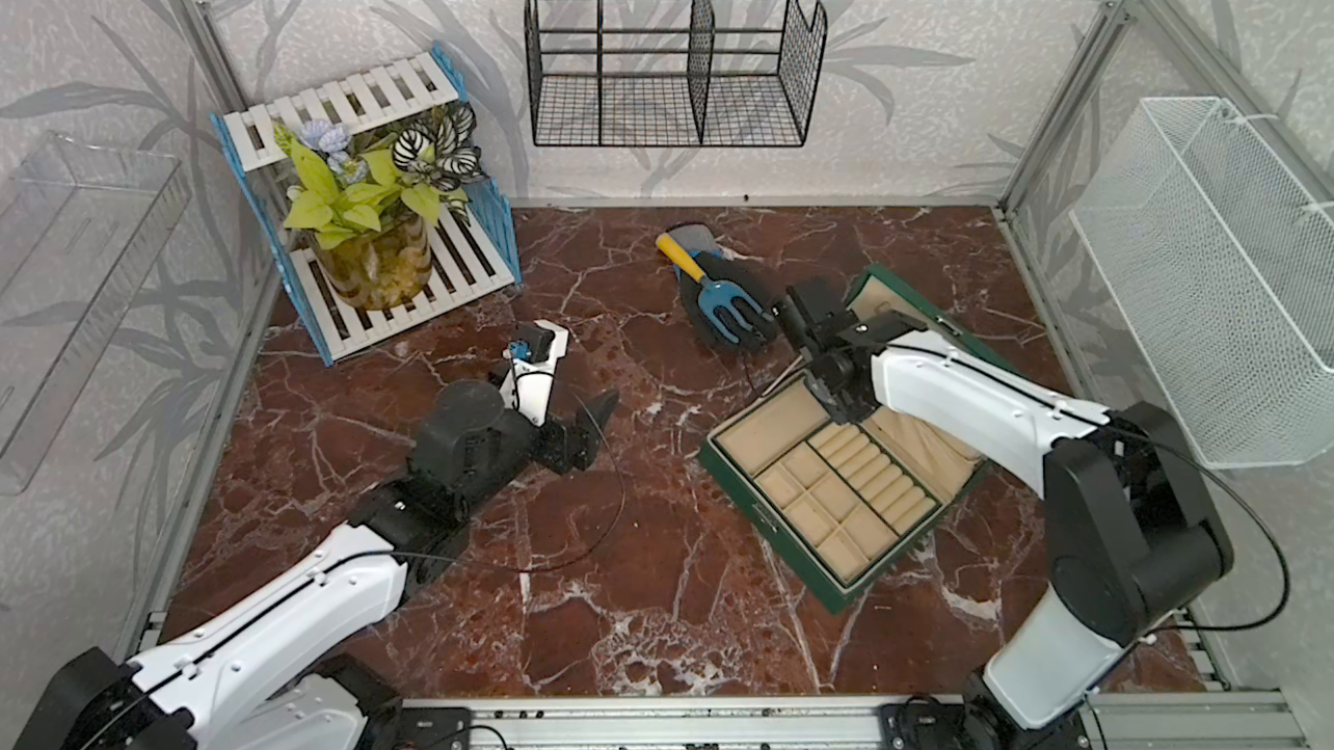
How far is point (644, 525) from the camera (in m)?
0.90
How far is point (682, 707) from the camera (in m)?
0.78
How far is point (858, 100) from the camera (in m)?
1.14
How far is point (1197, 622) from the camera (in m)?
0.86
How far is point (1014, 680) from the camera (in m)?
0.63
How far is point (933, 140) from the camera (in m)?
1.19
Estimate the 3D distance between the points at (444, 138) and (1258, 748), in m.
1.09
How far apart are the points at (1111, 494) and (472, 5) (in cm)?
88.0
